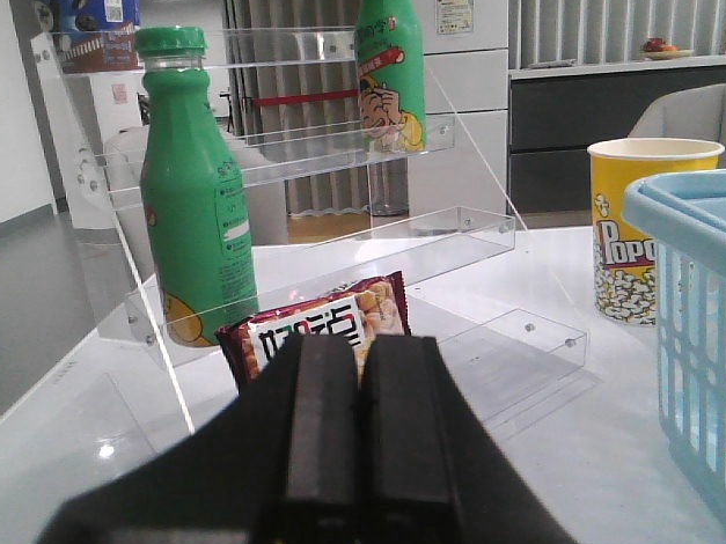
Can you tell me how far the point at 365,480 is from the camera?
76 mm

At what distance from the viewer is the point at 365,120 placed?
0.544 m

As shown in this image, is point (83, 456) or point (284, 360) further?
point (83, 456)

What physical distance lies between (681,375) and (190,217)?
32.8cm

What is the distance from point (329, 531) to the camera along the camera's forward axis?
0.073 m

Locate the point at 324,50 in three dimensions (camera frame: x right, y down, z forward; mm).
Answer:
(-38, -218, 552)

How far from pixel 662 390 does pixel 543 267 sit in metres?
0.374

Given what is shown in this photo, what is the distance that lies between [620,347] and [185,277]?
41.1 centimetres

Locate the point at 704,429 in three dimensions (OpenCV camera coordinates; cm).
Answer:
(20.6, 9.5, 35.0)

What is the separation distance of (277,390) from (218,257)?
0.289 metres

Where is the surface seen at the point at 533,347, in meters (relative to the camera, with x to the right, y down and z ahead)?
(0.167, 0.074, 0.562)

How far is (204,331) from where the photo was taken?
0.378 meters

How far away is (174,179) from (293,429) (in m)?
0.298

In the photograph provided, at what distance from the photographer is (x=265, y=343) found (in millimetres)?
355

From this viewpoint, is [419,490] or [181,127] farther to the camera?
[181,127]

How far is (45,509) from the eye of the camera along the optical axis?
0.396m

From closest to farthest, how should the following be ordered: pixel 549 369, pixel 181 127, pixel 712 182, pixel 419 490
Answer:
1. pixel 419 490
2. pixel 181 127
3. pixel 712 182
4. pixel 549 369

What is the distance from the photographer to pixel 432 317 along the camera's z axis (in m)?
0.646

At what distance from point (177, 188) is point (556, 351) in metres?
0.383

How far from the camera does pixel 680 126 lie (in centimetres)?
153.3

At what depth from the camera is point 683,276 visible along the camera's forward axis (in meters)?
0.337

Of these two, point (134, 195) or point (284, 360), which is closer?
point (284, 360)

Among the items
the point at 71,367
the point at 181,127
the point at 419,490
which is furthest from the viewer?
the point at 71,367
